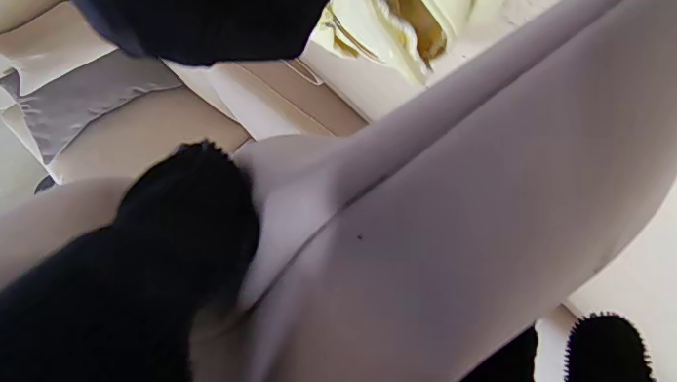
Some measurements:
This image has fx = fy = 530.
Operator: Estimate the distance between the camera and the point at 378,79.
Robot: 489 millimeters.
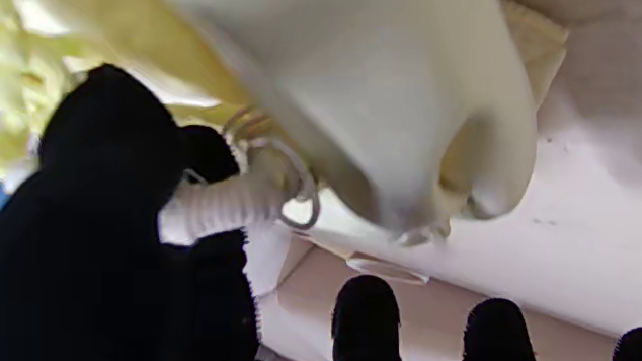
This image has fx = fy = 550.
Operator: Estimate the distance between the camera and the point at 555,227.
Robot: 239 millimeters.
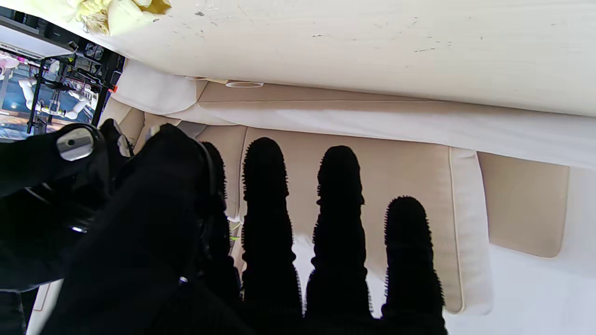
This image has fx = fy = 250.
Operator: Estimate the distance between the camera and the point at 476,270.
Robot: 317 millimeters.
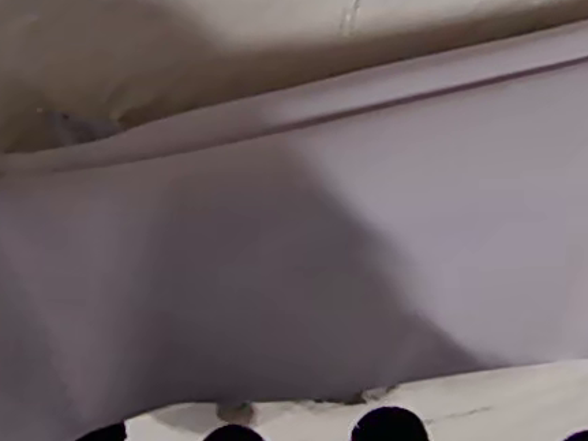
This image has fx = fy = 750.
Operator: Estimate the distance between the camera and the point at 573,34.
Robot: 106 millimeters.
